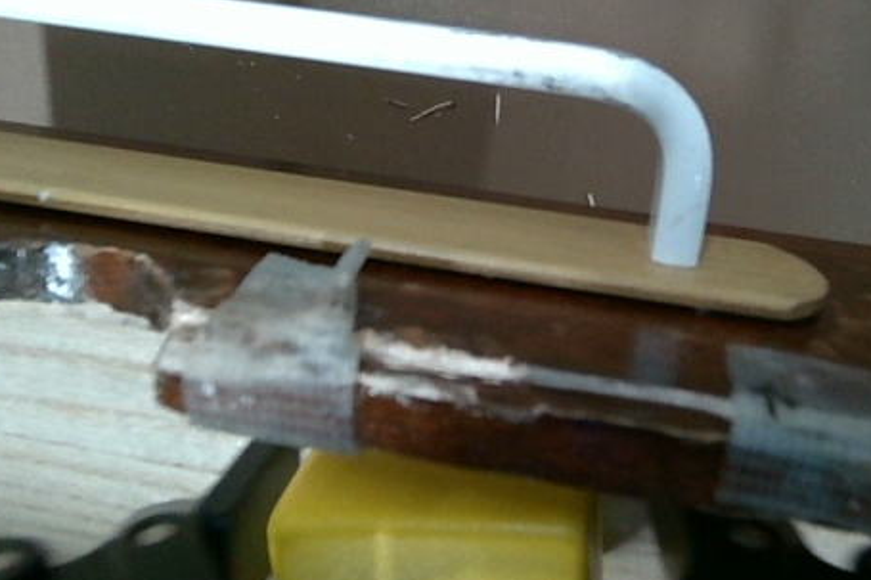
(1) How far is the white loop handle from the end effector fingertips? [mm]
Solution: 96 mm, roughly.
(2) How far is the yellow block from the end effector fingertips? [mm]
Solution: 51 mm, roughly.
